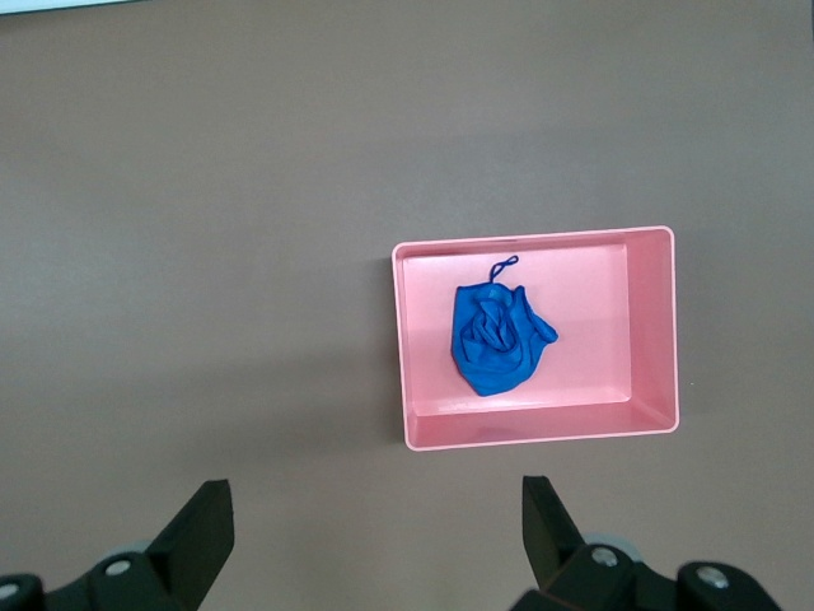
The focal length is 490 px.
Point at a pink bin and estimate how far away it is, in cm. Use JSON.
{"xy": [603, 285], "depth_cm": 65.5}
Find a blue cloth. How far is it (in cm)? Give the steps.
Location: (501, 337)
Endpoints: (474, 285), (522, 380)
Size in pixels = sqrt((522 - 474)^2 + (380 - 285)^2) = 106 px
Actual size ≈ 13.8 cm
Distance from the camera = focal length * actual size / size in pixels = 490 * 13.8 / 106 = 63.8 cm
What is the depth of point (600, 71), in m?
0.634
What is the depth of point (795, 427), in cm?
67.1
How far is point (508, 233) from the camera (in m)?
0.652
